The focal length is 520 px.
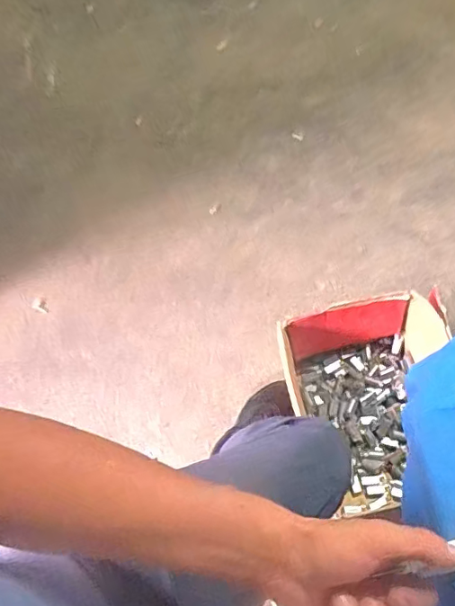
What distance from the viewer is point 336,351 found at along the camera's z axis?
3.485 ft

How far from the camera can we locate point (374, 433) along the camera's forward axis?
0.959 meters

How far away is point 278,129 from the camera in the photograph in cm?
150.9

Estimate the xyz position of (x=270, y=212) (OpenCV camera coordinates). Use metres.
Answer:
(0.116, -0.200, 1.342)

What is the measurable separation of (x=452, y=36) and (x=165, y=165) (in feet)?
2.912

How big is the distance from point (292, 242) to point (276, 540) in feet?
3.367

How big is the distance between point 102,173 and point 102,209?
4.32 inches

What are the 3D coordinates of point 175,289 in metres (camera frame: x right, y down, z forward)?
(-0.101, -0.016, 1.267)

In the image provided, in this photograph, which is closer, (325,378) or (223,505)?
(223,505)

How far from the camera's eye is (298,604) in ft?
1.006

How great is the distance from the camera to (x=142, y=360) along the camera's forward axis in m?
1.183

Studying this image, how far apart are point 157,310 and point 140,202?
1.162ft

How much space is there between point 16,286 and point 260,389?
23.20 inches

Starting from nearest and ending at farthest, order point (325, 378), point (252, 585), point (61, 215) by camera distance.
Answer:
1. point (252, 585)
2. point (325, 378)
3. point (61, 215)

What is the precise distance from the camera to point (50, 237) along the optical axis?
146.0cm

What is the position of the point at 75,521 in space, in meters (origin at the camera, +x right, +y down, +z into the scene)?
(-0.092, 0.136, 0.329)

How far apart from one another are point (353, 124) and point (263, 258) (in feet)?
1.536

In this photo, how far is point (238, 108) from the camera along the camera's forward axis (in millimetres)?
1596

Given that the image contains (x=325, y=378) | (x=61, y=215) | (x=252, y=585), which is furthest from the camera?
(x=61, y=215)

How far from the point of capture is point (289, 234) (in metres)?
1.295

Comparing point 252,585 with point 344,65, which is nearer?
point 252,585

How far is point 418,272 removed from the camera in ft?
3.910
